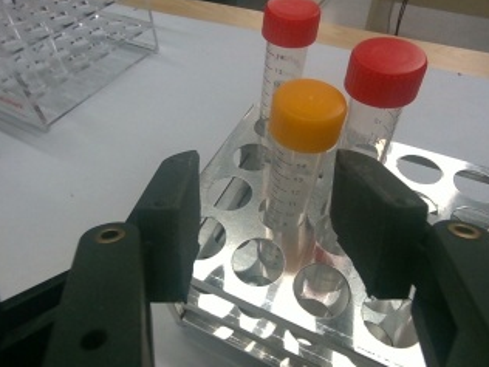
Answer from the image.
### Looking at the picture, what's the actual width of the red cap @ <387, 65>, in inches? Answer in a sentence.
The width across the red cap @ <387, 65> works out to 0.8 inches.

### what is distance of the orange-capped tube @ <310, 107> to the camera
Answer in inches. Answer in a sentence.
The orange-capped tube @ <310, 107> has a depth from the camera of 3.5 inches.

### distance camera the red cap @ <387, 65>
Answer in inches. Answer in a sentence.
The depth of the red cap @ <387, 65> is 3.6 inches.

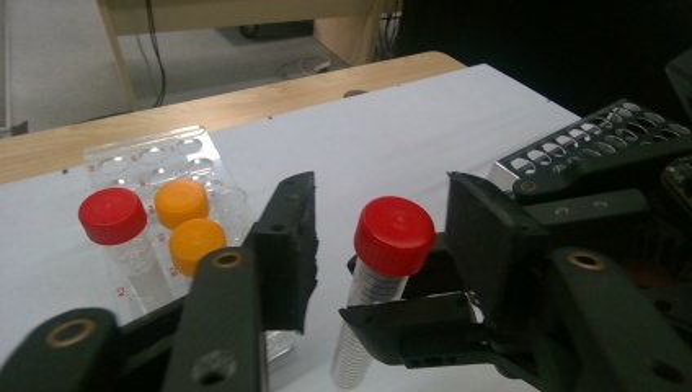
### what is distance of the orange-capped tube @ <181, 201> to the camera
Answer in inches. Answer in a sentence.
The orange-capped tube @ <181, 201> has a depth from the camera of 5.7 inches.

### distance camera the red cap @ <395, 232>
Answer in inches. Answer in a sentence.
The depth of the red cap @ <395, 232> is 3.7 inches.

